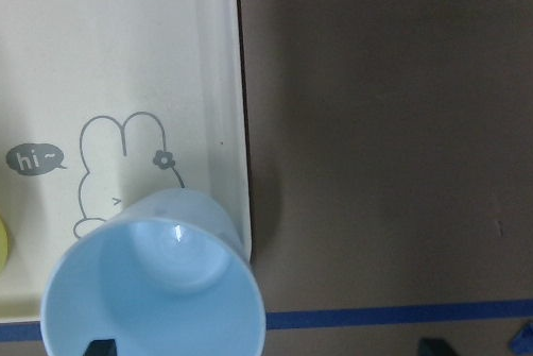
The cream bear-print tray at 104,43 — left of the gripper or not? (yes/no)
yes

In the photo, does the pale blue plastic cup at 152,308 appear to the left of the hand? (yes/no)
yes

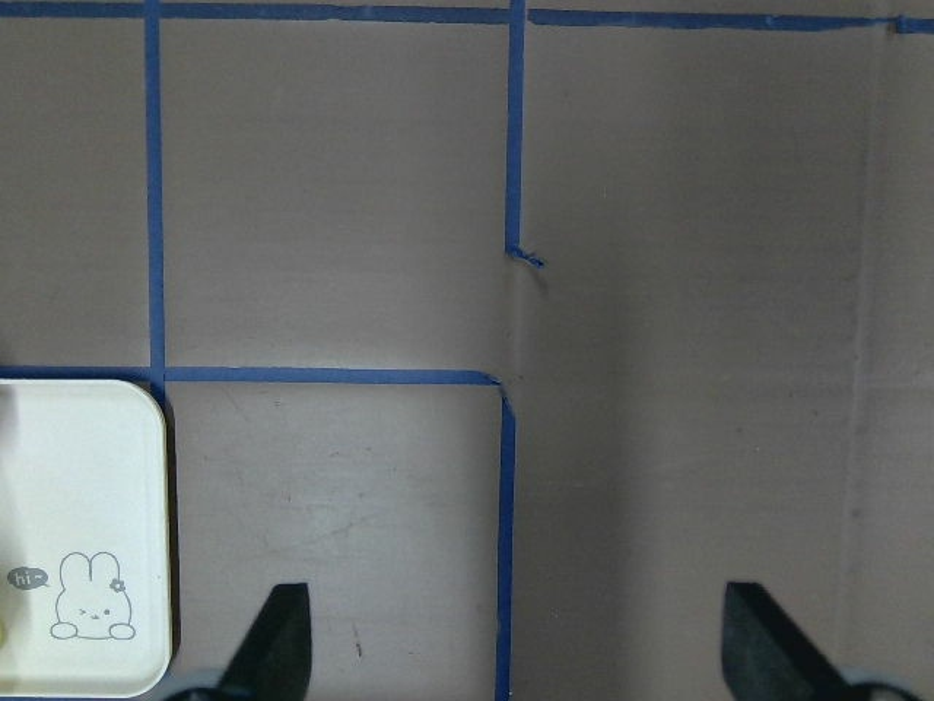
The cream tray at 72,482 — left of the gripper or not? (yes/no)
yes

